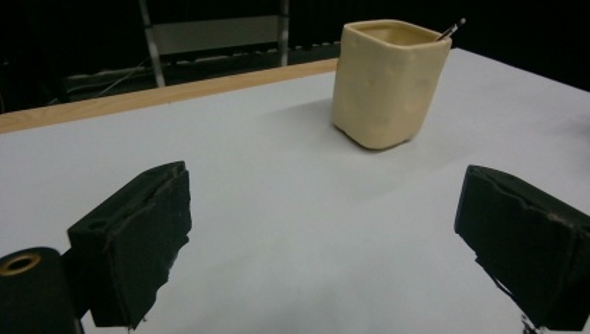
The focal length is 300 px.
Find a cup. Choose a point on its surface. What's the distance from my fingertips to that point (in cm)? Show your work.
Where the fingertips would meet: pixel (320, 187), depth ≈ 11.4 cm
Cup: pixel (387, 81), depth ≈ 26.8 cm
Forward = object depth - fingertip depth = 26.8 - 11.4 = 15.4 cm
Right of the fingertips ≈ 7.2 cm
Down from the fingertips ≈ -8.4 cm
Straight-line distance = sqrt(forward^2 + right^2 + down^2) = sqrt(15.4^2 + 7.2^2 + (-8.4)^2) = 19.0 cm
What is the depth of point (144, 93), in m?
0.45
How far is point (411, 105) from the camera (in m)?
0.29
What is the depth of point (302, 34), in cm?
241.1
